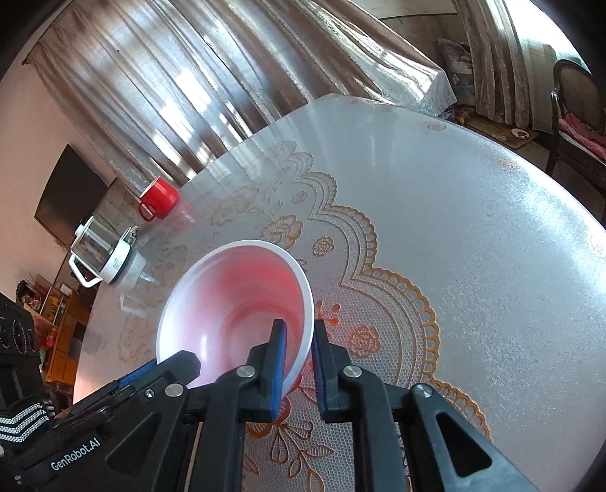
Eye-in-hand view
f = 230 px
I'd like the distance from the camera to the point at (303,452). Reply in plain English.
=> Approximately 0.108 meters.
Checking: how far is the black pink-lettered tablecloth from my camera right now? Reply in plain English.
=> I can't find the black pink-lettered tablecloth in this picture.
